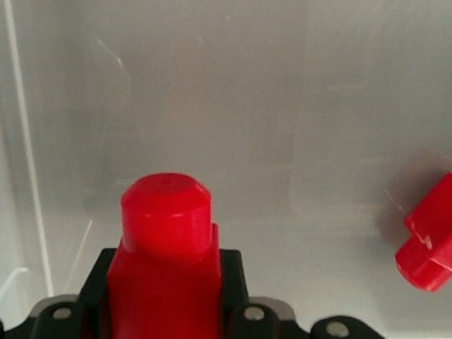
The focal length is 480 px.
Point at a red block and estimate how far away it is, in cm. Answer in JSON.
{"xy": [165, 288], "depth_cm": 13.1}
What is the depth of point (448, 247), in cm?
23.1
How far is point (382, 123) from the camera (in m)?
0.239
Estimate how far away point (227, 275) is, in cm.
14.1
